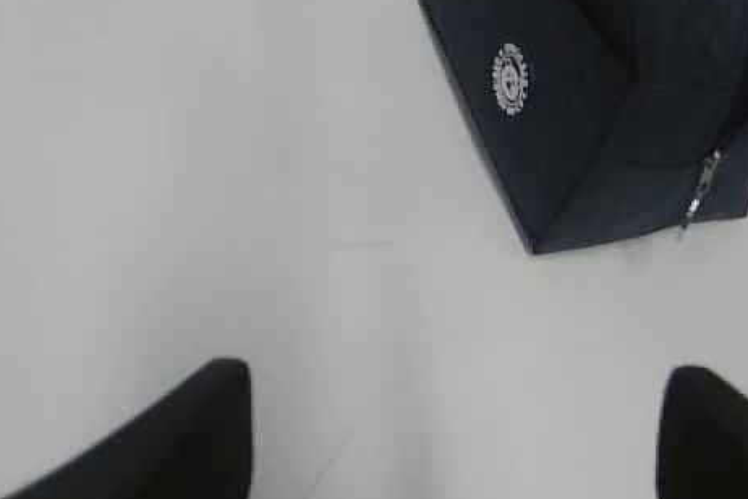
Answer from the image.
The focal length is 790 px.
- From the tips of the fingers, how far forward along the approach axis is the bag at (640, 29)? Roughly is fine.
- 92 millimetres
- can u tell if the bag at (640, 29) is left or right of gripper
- right
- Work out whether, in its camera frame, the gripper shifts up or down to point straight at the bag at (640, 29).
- up
